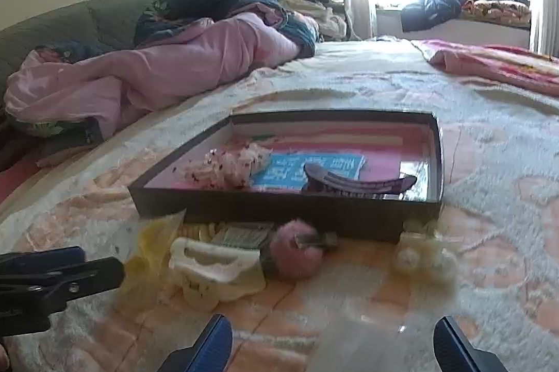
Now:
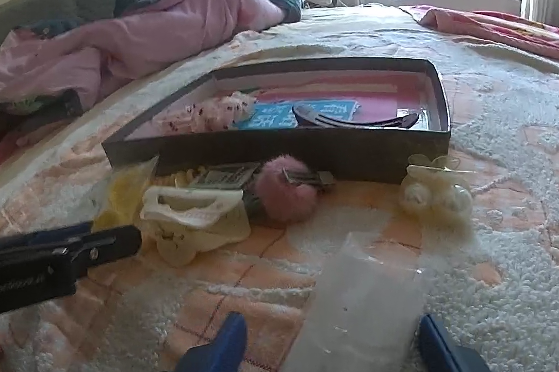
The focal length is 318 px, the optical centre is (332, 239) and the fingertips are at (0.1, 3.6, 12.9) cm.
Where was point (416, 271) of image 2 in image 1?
[400, 329]
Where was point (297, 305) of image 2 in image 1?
[303, 352]
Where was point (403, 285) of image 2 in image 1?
[388, 339]
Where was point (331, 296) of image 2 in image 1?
[330, 348]
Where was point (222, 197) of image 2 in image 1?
[242, 256]
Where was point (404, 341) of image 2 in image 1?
out of view
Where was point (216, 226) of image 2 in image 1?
[236, 280]
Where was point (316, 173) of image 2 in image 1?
[323, 234]
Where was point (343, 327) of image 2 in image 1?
out of view
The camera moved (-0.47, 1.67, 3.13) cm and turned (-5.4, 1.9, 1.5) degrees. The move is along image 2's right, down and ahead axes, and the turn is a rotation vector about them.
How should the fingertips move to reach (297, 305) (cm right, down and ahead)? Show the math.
In image 1: (303, 352)
Lens distortion: too large to triangulate
Depth by eye: about 13.4 cm
Right of the camera = (x - centre x) * depth / focal length = (297 - 332) * 13.4 / 318 = -1.5 cm
Down from the camera = (y - centre y) * depth / focal length = (305 - 239) * 13.4 / 318 = 2.8 cm
From the fingertips = (right, down, depth) - fingertips = (-1.5, 2.8, 13.4) - (0.1, 3.6, 12.9) = (-1.6, -0.8, 0.5) cm
Between the fingers? maybe
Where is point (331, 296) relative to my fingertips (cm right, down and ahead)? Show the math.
In image 1: (330, 348)
Lens distortion: too large to triangulate
Depth by eye: about 13.0 cm
Right of the camera = (x - centre x) * depth / focal length = (331 - 332) * 13.0 / 318 = 0.0 cm
Down from the camera = (y - centre y) * depth / focal length = (296 - 239) * 13.0 / 318 = 2.3 cm
From the fingertips = (right, down, depth) - fingertips = (0.0, 2.3, 13.0) - (0.1, 3.6, 12.9) = (-0.1, -1.3, 0.1) cm
Between the fingers? maybe
